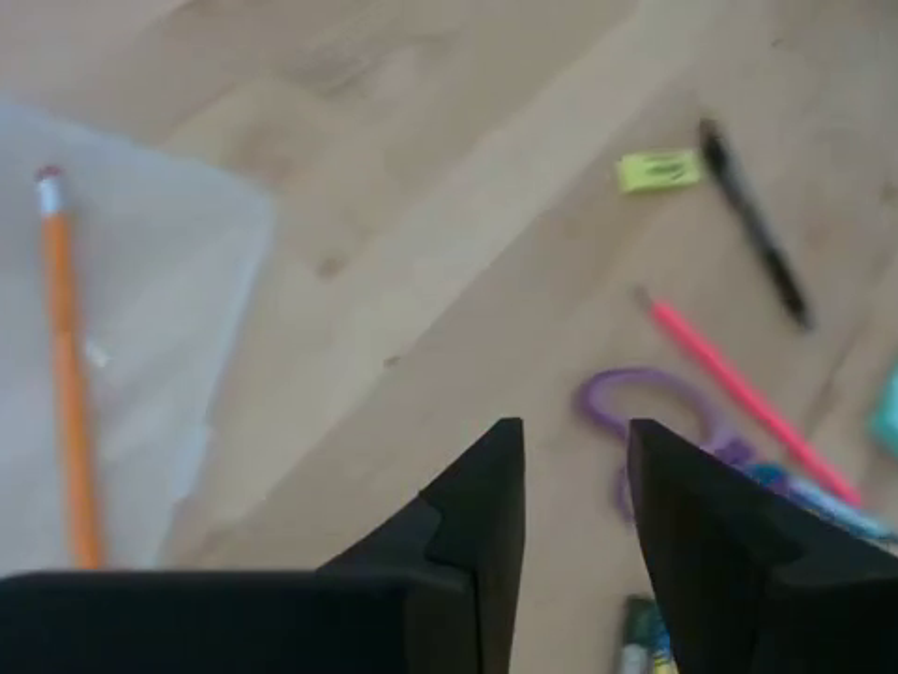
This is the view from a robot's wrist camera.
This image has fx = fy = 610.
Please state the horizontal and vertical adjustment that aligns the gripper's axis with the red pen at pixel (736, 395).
Right by 10.3 cm; down by 8.3 cm
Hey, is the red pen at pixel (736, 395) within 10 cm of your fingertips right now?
Nope
